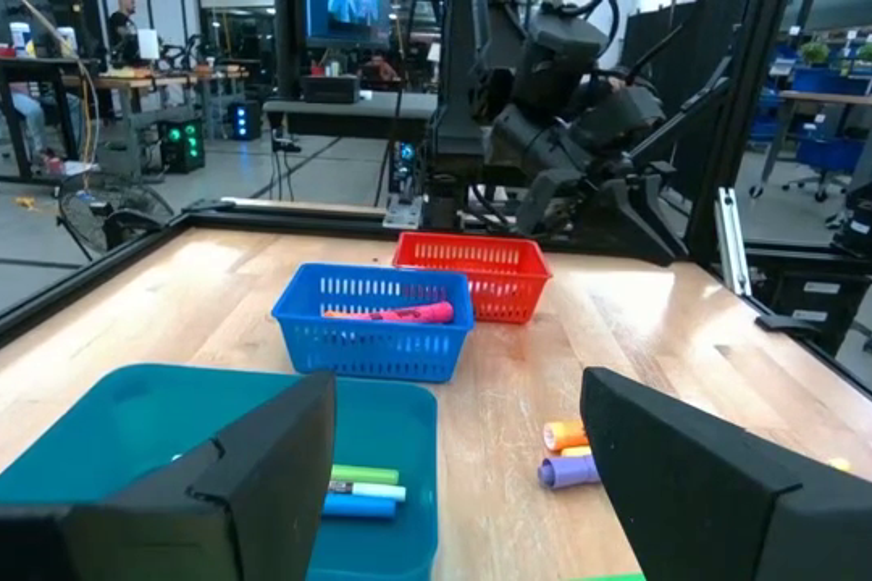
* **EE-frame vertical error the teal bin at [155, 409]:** down: 4.3 inches
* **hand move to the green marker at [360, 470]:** left: 1.4 inches, then down: 5.4 inches, then forward: 5.7 inches
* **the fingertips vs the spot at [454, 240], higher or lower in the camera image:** lower
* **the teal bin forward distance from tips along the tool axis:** 6.5 inches
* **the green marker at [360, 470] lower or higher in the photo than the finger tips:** lower
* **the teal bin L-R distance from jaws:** left: 6.2 inches
